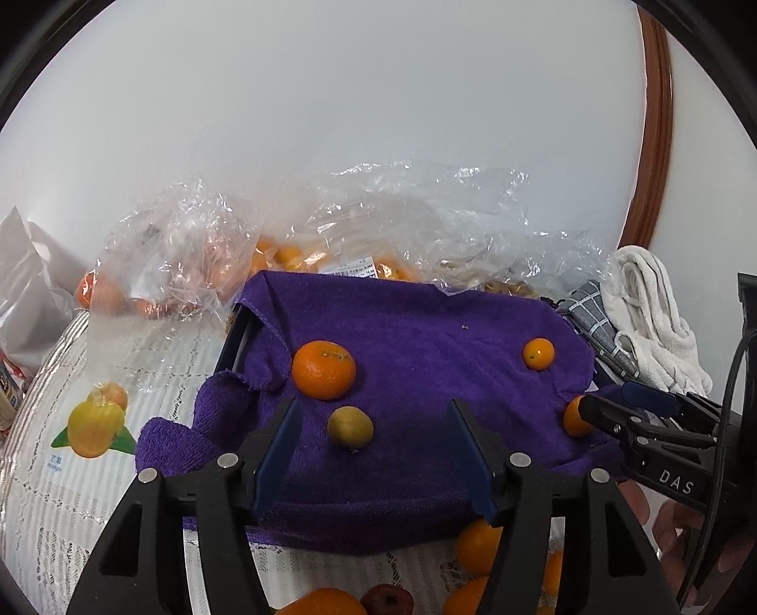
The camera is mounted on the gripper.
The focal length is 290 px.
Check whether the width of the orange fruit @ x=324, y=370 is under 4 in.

yes

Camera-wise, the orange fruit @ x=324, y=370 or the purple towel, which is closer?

the orange fruit

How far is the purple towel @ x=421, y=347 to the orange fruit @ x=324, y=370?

4.2 in

